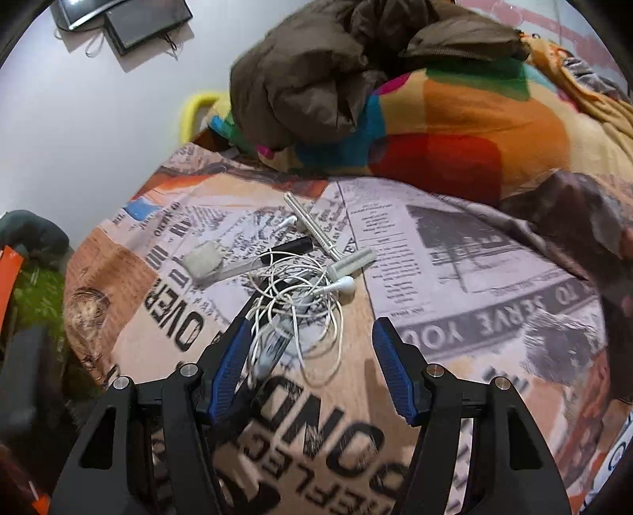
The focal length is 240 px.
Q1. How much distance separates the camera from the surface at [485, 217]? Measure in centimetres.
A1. 19.1

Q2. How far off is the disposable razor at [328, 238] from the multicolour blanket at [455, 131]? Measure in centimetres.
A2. 19.4

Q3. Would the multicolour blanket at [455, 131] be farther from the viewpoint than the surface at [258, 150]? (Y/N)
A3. N.

